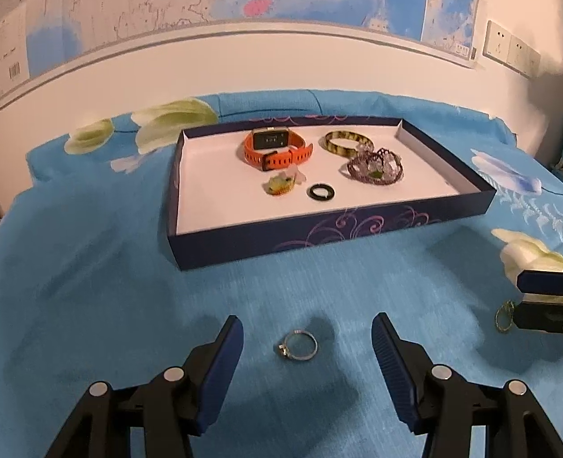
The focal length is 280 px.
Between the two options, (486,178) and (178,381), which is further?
(486,178)

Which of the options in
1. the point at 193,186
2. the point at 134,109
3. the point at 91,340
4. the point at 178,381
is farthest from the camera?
the point at 134,109

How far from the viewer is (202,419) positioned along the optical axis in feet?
0.200

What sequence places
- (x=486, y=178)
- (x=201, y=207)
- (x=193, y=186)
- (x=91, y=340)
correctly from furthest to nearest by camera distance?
1. (x=486, y=178)
2. (x=193, y=186)
3. (x=201, y=207)
4. (x=91, y=340)

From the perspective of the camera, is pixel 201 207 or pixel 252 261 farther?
pixel 201 207

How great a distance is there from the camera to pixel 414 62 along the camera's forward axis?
374 mm

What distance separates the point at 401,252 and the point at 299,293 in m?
0.085

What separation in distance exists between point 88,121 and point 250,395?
42.1cm

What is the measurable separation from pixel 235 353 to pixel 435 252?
16.9cm

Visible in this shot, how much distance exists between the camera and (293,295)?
0.163m

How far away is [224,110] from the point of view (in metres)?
0.354

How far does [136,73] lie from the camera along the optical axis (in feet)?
0.986

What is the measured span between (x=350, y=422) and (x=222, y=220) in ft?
0.548

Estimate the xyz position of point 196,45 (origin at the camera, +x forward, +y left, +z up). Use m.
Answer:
(0.301, 0.121, 0.251)

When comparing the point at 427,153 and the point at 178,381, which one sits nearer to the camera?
the point at 178,381

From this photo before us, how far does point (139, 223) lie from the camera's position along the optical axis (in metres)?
0.208

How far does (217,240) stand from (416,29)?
46.6 centimetres

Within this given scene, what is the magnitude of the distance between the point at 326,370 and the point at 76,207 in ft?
0.909

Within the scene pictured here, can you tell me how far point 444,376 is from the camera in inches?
2.51

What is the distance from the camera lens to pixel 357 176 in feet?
0.848

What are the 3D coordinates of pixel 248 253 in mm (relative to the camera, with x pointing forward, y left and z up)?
(181, 22, -16)

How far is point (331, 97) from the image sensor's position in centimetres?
37.9

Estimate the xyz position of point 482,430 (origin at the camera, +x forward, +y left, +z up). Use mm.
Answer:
(87, -107, -108)
